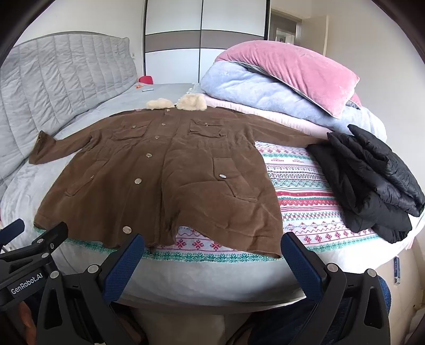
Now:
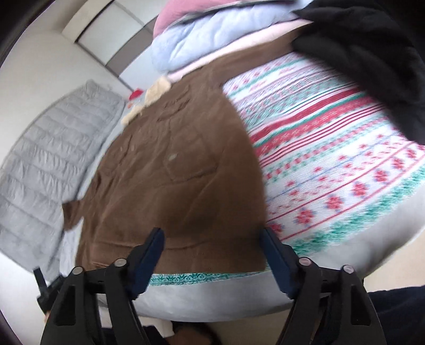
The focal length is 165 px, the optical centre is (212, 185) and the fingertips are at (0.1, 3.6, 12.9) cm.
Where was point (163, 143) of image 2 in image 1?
[205, 158]
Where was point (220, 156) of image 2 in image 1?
[259, 194]
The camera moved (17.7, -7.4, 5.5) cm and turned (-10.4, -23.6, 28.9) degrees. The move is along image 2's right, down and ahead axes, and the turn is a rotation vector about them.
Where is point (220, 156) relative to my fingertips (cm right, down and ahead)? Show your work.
Same point in image 1: (259, 194)
Lens distortion: small
Corrected for the turn = (259, 194) rotated by (10.4, 23.6, -28.9) degrees = (336, 113)
Disparity in x = 336 - 220 = 116 px
Pixels from centre = 336 - 212 = 124 px
Depth = (focal length * move right - pixels from centre * move ahead) / disparity = (165 * 17.7 - 124 * 5.5) / 116 = (2920.5 - 682) / 116 = 2238.5 / 116 = 19.3 cm
Right of the camera = (x - centre x) * depth / focal length = (220 - 212) * 19.3 / 165 = 0.9 cm
Down from the camera = (y - centre y) * depth / focal length = (156 - 185) * 19.3 / 165 = -3.4 cm
Offset = (right, down, depth) - fingertips = (0.9, -3.4, 19.3) - (0.1, 3.6, 12.9) = (0.8, -7.0, 6.4) cm
Between the fingers? no
